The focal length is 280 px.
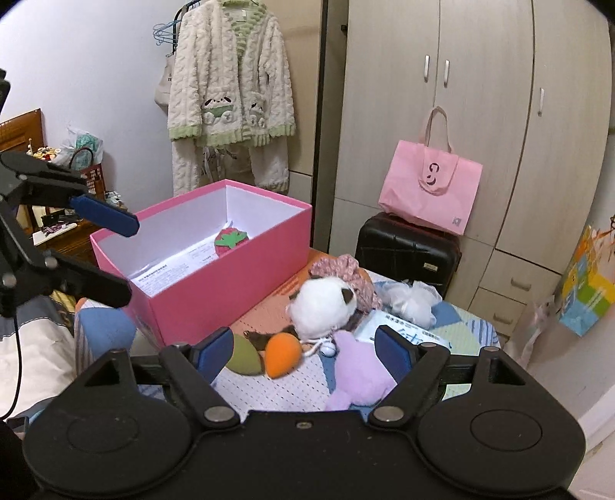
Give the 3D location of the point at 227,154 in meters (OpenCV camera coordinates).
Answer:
(-0.418, -0.630, 1.477)

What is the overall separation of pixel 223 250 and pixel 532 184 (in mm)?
1025

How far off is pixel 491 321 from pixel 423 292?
38.94 inches

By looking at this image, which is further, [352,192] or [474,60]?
[352,192]

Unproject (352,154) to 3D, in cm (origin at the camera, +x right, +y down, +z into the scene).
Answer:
(19.8, -45.2, 107.9)

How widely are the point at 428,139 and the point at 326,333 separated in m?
0.880

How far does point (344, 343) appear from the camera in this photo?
0.323 metres

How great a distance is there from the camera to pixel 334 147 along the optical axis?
123.7 centimetres

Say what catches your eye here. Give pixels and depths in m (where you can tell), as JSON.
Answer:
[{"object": "green ball", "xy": [244, 358], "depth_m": 0.301}, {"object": "white plush", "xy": [325, 306], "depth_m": 0.334}, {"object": "red strawberry plush", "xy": [230, 240]}, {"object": "purple plush", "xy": [361, 375], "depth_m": 0.282}, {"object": "pink box", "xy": [246, 277], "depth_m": 0.368}, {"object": "white mesh puff", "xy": [413, 300]}]

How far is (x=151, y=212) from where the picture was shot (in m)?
0.419

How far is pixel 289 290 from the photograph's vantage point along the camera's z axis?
445mm

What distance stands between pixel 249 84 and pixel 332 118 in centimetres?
41.6

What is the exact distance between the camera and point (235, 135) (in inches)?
40.16

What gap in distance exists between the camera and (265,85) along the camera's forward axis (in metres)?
1.047

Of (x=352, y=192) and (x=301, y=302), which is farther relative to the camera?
(x=352, y=192)

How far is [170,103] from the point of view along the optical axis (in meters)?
0.848

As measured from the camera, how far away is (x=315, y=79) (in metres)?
1.090
